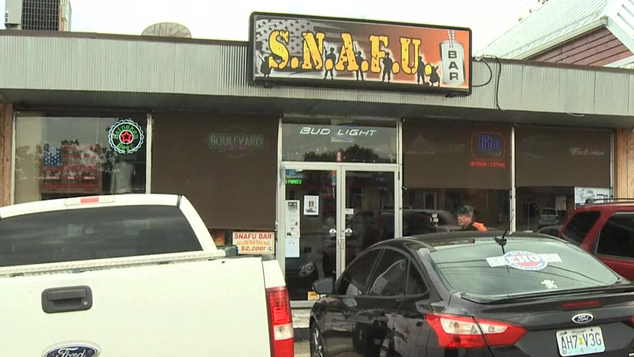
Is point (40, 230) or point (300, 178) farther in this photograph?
point (300, 178)

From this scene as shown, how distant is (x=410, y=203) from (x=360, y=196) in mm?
810

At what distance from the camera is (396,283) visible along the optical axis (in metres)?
5.09

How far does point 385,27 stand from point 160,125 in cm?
350

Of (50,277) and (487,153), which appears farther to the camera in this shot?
(487,153)

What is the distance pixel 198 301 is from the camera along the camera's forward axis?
10.4 ft

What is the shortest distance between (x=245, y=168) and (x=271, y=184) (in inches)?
17.9

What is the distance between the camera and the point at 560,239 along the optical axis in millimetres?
5320

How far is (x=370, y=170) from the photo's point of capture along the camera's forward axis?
34.3ft

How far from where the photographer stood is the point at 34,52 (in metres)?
8.47

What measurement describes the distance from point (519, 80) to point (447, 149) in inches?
64.0

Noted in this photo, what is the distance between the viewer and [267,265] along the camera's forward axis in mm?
3332

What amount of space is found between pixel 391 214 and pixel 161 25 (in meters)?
4.51

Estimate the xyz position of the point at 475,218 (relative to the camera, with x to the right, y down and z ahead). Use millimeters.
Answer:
(2607, 653, 10842)

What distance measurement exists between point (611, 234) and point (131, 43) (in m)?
6.18

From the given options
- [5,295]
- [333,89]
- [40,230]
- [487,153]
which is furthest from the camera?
[487,153]

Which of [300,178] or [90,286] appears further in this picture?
[300,178]

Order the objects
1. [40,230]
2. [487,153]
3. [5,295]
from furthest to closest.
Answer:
[487,153] > [40,230] > [5,295]

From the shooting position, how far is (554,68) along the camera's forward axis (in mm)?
9717

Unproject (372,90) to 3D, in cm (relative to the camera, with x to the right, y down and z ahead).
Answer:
(77, -120, 918)

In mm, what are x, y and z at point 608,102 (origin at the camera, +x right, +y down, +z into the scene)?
(4403, -1151, 9928)

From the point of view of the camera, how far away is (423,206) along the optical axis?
10579mm

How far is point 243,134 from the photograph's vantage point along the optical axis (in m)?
10.1
